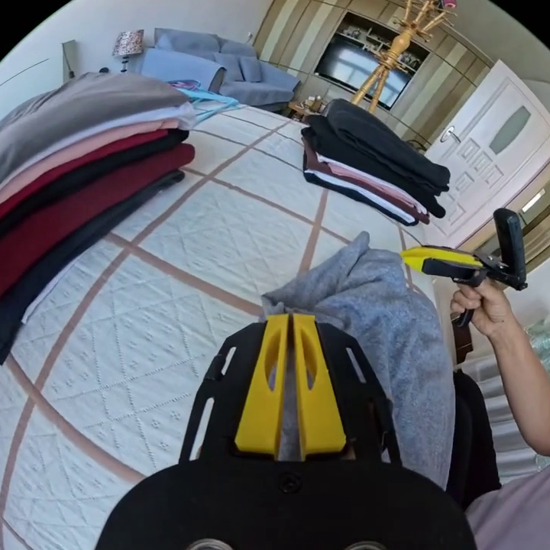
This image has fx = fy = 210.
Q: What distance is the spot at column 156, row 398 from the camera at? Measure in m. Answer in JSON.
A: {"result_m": 0.154}
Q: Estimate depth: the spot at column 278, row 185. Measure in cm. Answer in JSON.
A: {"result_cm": 43.0}
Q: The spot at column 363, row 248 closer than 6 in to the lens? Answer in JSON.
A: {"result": false}
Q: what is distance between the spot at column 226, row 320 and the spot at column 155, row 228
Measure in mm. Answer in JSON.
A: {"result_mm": 168}
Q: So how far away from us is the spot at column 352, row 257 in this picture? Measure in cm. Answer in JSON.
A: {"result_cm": 32.1}
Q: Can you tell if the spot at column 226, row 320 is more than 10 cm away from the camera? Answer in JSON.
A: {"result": true}
